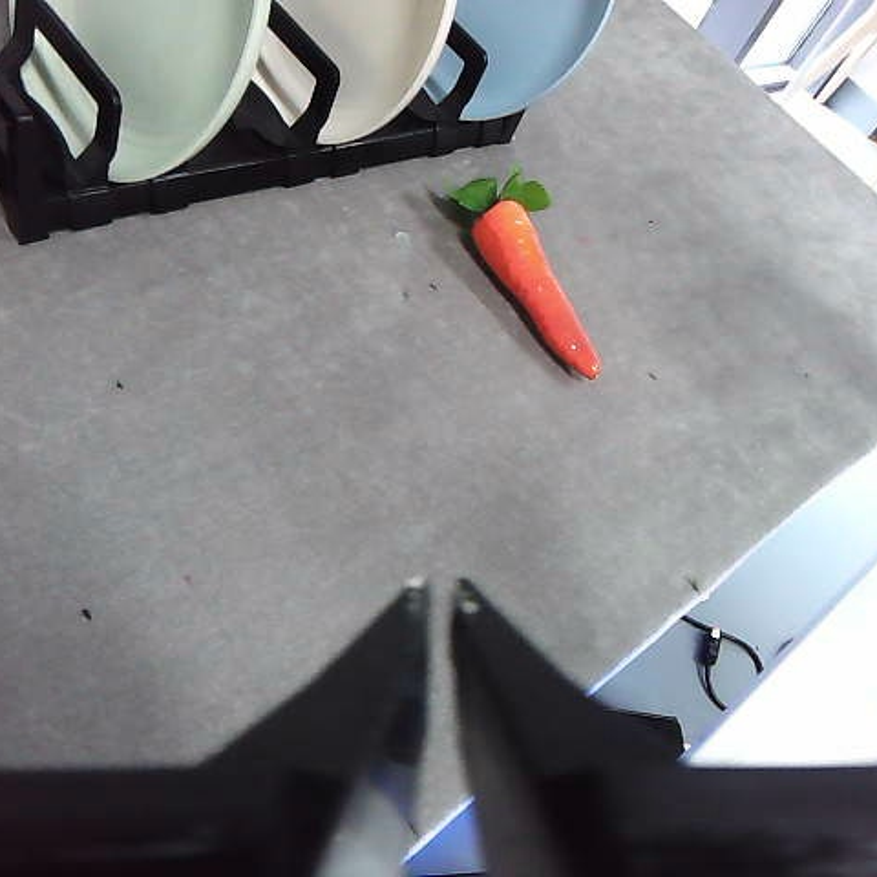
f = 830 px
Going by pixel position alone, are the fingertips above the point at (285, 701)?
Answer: Yes
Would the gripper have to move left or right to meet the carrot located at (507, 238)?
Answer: Right
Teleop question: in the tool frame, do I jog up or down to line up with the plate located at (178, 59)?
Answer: Up
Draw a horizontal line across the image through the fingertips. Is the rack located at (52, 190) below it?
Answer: No
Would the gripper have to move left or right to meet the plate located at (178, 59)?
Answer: Left
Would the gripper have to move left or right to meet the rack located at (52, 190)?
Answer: Left
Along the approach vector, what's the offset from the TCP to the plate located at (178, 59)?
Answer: 38.2 cm
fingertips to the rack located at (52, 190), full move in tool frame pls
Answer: 20.6 cm left; 4.1 cm up; 34.4 cm forward
